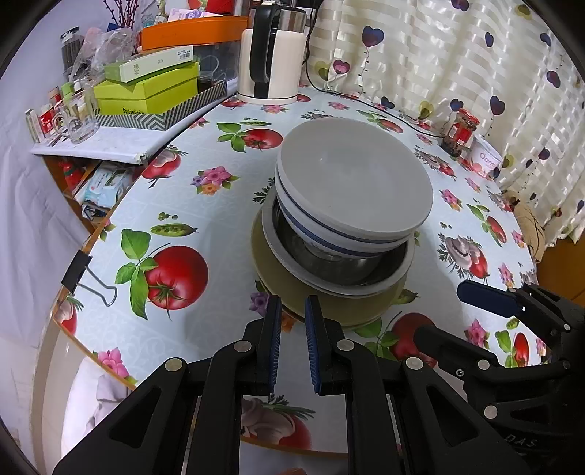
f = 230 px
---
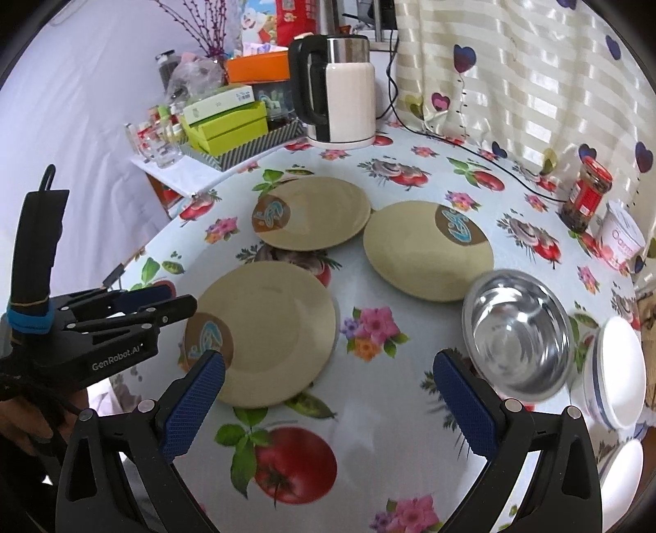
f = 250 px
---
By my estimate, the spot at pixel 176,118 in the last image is 22.9 inches from the camera.
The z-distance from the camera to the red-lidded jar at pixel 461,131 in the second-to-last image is 15.4 inches.
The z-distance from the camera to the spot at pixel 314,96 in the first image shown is 19.6 inches.
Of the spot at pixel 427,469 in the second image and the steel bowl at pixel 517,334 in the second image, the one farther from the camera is the steel bowl at pixel 517,334 in the second image.
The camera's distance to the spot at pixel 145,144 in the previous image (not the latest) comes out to 11.9 inches.
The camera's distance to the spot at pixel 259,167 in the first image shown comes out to 11.3 inches.
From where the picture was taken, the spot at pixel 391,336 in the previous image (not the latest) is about 7.3 inches away.
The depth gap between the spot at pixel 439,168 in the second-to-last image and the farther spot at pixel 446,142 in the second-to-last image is 2.3 inches.
